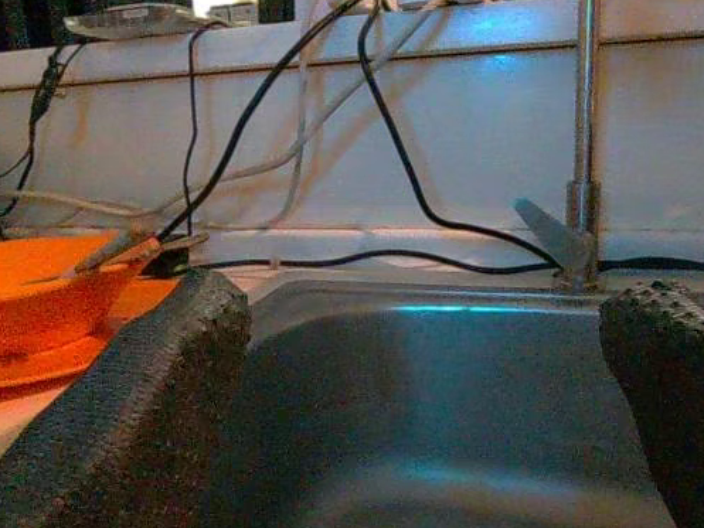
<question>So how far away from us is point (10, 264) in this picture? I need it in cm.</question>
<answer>47.6 cm</answer>
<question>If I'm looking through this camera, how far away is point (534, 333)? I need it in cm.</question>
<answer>42.8 cm</answer>
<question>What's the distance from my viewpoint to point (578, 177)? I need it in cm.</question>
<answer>42.9 cm</answer>
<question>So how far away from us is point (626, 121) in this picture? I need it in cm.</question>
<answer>44.4 cm</answer>
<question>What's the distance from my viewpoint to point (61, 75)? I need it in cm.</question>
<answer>57.4 cm</answer>
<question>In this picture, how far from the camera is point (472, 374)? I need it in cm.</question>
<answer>44.8 cm</answer>
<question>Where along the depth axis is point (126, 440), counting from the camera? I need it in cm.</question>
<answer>6.4 cm</answer>
